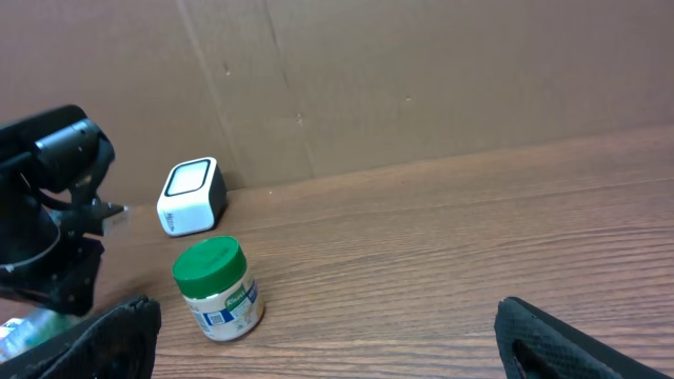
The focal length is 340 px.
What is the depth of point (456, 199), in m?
0.47
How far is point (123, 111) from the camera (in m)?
0.66
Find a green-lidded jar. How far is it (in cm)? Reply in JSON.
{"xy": [212, 273], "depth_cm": 30.2}
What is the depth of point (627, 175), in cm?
43.2
